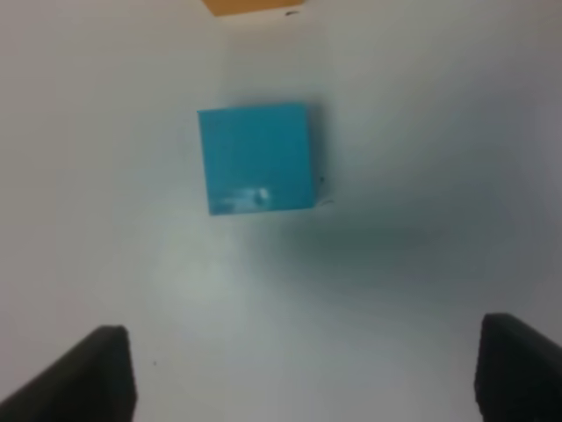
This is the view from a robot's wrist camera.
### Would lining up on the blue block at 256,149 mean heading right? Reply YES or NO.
NO

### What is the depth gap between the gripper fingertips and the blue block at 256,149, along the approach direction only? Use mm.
87

